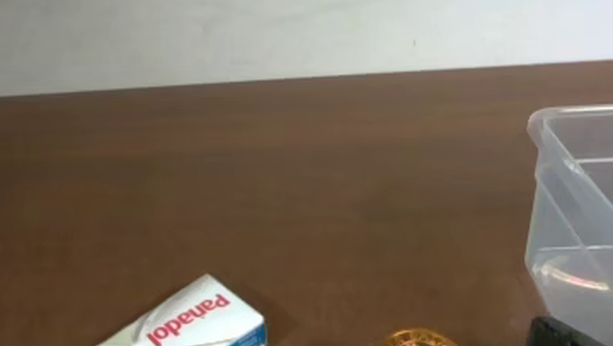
[request] From pixel (312,314), how far is pixel (414,5)?
a) 130.8 centimeters b) 38.4 centimeters c) 70.9 centimeters d) 241.5 centimeters
[reply] b) 38.4 centimeters
[request] Does pixel (414,5) sit beyond the 30 centimeters mark from the camera?
a) No b) Yes
[reply] b) Yes
[request] Less than 80 centimeters between the lens and pixel (455,290)?
a) Yes b) No
[reply] a) Yes
[request] What's the distance from my viewpoint to pixel (312,314)?
a) 15.4 centimeters b) 33.1 centimeters c) 22.5 centimeters
[reply] b) 33.1 centimeters
[request] I need to know which of pixel (200,113) and pixel (392,295) is farther from the camera.
a) pixel (392,295) b) pixel (200,113)
[reply] b) pixel (200,113)
[request] what is distance of pixel (205,224) to the camera
a) 69.6 centimeters b) 40.6 centimeters
[reply] b) 40.6 centimeters
